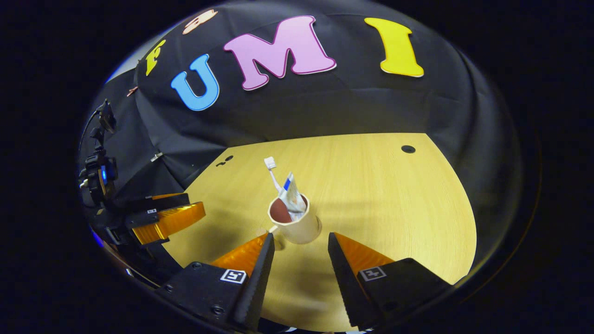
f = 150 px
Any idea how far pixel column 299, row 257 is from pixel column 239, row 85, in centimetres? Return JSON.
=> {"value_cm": 67.2}
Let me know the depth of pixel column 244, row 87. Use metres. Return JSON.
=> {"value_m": 0.482}
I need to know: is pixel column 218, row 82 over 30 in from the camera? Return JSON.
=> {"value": false}
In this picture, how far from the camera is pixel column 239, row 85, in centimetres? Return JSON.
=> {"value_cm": 47.2}
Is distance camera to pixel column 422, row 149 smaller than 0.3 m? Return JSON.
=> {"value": false}
